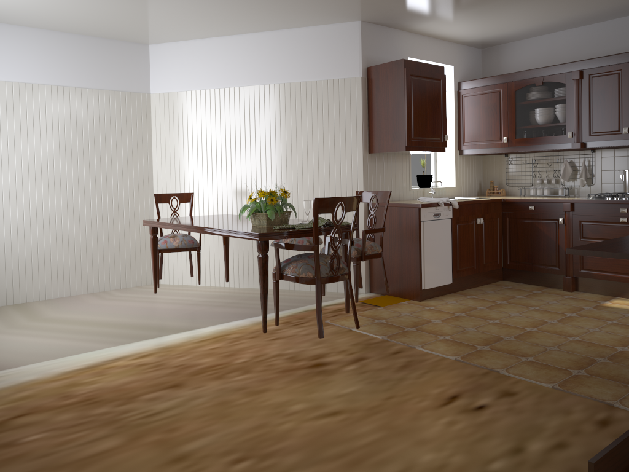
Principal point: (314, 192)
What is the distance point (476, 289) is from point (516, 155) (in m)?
1.67

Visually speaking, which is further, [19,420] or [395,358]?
[395,358]

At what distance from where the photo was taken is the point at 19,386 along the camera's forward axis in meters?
2.82

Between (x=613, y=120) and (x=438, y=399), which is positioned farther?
(x=613, y=120)

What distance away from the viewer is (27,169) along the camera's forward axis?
4833mm

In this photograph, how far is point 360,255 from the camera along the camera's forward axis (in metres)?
3.68

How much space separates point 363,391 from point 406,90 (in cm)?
269

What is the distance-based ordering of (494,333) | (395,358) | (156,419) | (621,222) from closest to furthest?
(156,419)
(395,358)
(494,333)
(621,222)

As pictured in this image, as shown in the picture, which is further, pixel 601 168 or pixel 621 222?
pixel 601 168

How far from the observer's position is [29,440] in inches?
87.5

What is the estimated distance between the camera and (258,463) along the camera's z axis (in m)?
2.00

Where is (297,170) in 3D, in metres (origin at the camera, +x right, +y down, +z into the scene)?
(-0.16, -0.21, 5.08)

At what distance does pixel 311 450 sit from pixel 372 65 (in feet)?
11.9

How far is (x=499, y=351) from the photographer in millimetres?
3195

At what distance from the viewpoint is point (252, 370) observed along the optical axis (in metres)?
2.98

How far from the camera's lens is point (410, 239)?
179 inches

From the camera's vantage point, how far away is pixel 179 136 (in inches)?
215

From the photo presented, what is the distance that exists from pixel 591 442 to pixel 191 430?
1600mm

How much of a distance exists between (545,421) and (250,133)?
3660 mm

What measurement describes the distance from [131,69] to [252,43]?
128cm

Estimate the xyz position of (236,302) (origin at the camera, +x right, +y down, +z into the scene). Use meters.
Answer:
(-0.67, 0.94, 4.65)

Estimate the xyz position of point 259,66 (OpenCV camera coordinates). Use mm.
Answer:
(-524, -1199, 5177)

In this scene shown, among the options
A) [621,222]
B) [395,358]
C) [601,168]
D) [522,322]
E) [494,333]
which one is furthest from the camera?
[601,168]
